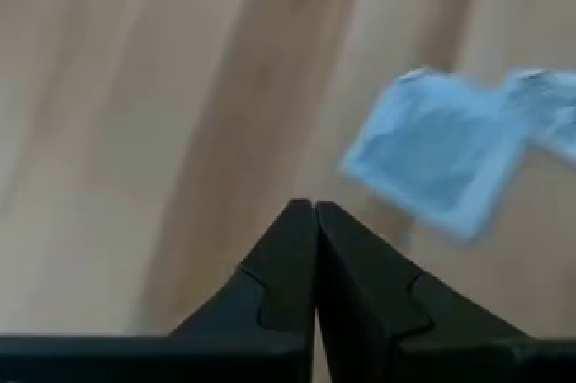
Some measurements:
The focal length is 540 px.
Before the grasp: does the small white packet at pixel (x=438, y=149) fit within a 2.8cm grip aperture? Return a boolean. false
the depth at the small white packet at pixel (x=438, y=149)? 18.6cm
